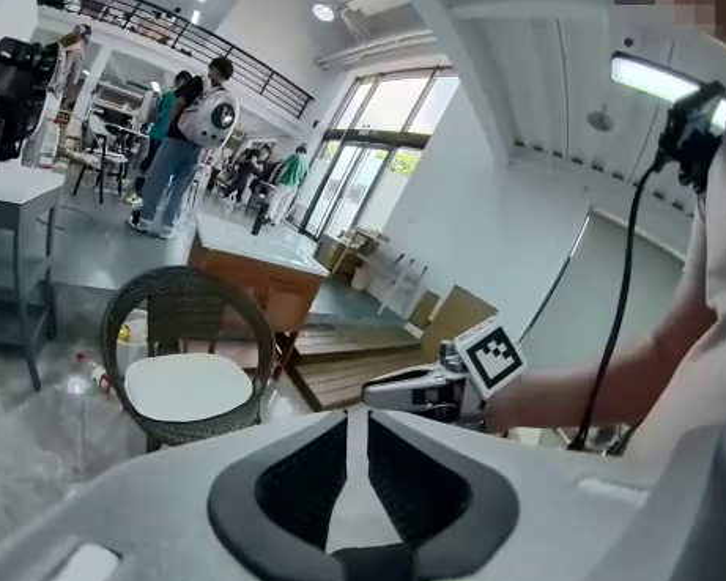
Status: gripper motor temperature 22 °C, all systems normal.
Operator: When you look at this photo, can you tell me which of the two, pixel (192, 351) or the cushion at (189, 388), is positioned farther away from the camera that took it?
Robot: pixel (192, 351)
Operator: Please estimate how far the cushion at (189, 388) lies from pixel (375, 181). Use meters.
Robot: 4.52 meters
Operator: Nearer to camera: pixel (448, 370), or pixel (388, 208)?
Robot: pixel (448, 370)
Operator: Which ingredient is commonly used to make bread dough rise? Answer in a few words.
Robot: Yeast
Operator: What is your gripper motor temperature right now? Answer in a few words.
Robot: 22 °C
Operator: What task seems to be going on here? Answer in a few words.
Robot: Possibly testing or demonstrating hand-held grippers
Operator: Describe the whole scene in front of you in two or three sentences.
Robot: I see a bright, tilted view of a large indoor workspace with white walls, tall windows and an upper level with a railing. A wicker chair and a cabinet with a pale top stand in the middle, with several people further back. On the right, someone's arm is next to a gripper-like device with a black-and-white square marker, and dark gripper fingers are at the bottom of the view.
Operator: How much larger is the depth of pixel (375, 181) than that of pixel (191, 139)? Use meters.
Robot: 3.03 meters
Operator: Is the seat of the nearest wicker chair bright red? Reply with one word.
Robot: No
